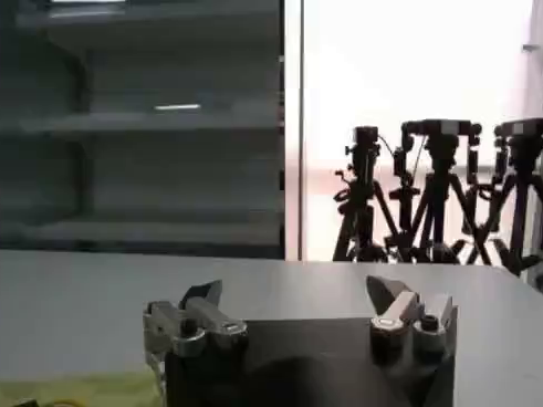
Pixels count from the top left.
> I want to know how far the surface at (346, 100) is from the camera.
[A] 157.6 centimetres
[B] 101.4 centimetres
[A]
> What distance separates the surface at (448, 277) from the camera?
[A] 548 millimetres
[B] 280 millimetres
[A]
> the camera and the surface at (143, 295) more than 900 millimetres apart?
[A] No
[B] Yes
[A]
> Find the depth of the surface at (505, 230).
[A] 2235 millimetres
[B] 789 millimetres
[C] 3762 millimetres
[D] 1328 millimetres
[D]
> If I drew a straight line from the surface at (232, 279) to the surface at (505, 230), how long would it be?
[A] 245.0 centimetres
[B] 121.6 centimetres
[B]
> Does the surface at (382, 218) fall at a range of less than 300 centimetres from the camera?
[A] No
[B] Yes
[B]
